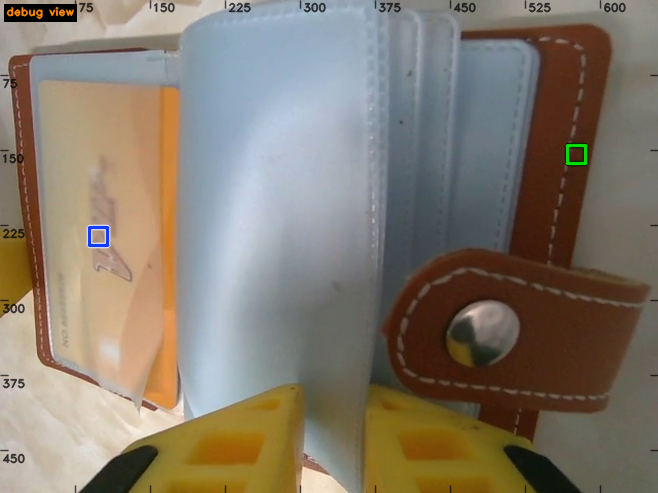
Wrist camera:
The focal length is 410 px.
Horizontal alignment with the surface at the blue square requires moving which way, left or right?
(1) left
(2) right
1
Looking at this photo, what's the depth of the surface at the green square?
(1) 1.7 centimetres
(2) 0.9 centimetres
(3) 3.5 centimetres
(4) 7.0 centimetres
4
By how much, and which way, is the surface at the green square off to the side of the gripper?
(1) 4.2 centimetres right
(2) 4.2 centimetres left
1
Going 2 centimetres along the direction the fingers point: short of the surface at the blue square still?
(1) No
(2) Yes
2
